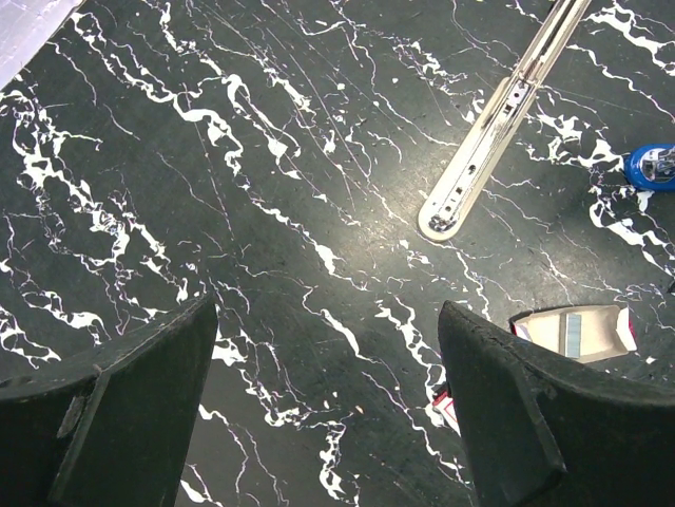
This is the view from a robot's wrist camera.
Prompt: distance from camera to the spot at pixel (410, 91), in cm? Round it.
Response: Its depth is about 37 cm.

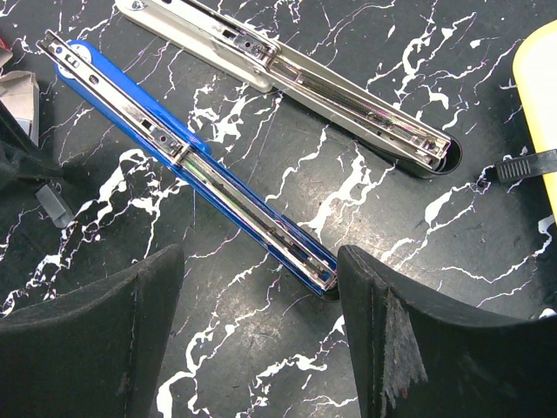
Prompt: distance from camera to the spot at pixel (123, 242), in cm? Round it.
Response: Its depth is about 26 cm.

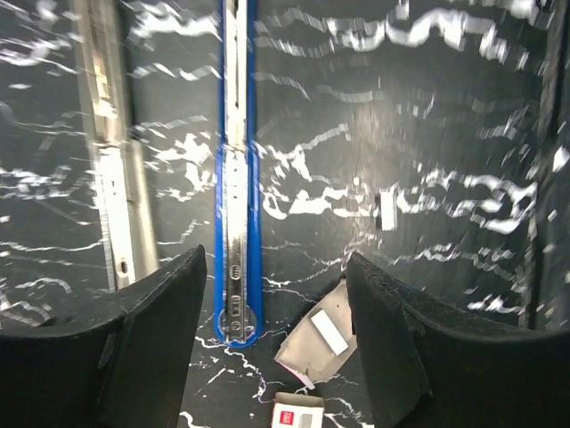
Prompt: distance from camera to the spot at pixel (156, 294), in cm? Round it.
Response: Its depth is about 9 cm.

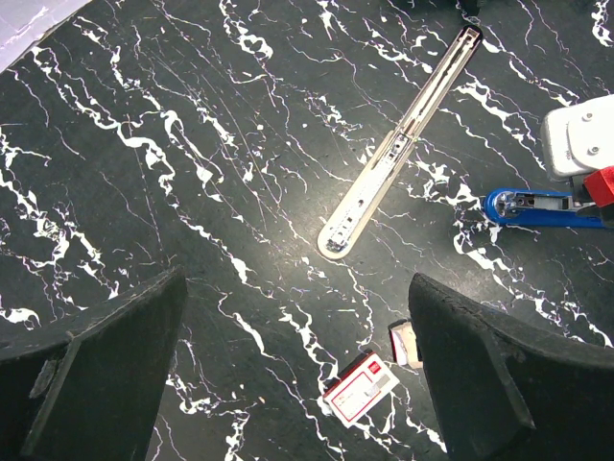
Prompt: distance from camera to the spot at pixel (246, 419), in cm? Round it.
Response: Its depth is about 38 cm.

